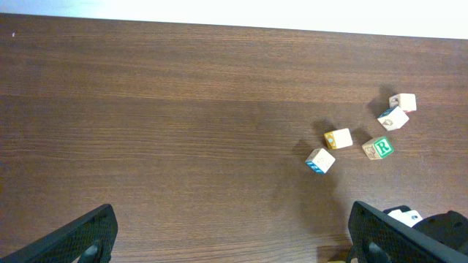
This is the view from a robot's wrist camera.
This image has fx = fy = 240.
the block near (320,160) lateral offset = Right by 14.3 cm.
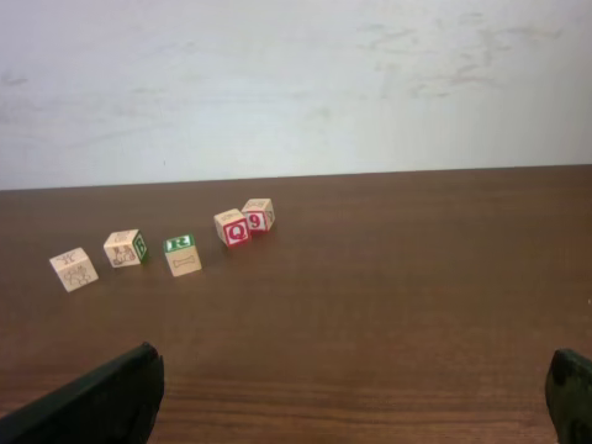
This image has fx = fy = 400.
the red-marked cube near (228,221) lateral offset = Left by 14.5 cm.
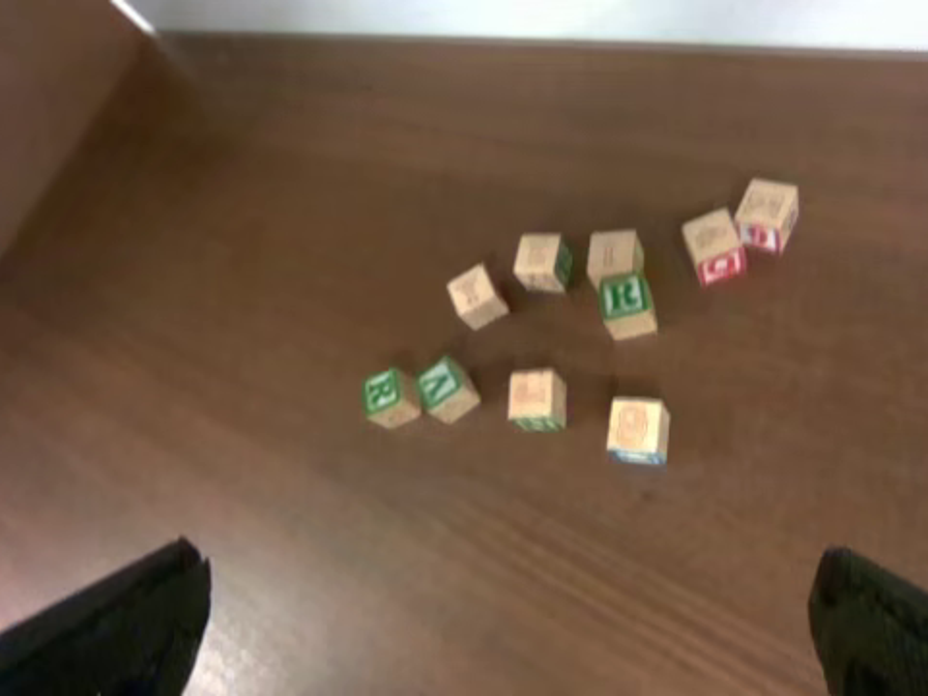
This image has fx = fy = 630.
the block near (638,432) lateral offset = Right by 7.5 cm.
